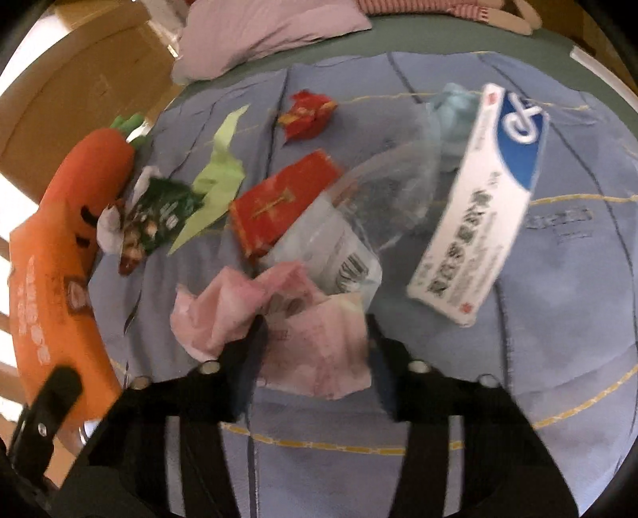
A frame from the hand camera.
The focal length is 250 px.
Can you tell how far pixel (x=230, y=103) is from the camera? 335 millimeters, roughly.
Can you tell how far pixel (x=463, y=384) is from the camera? 67 millimeters, roughly.
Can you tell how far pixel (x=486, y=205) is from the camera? 98 millimeters, roughly.
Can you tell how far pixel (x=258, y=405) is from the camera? 137 millimeters, roughly.
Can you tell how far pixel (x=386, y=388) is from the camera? 77 millimeters, roughly.
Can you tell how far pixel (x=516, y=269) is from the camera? 119 millimeters, roughly.
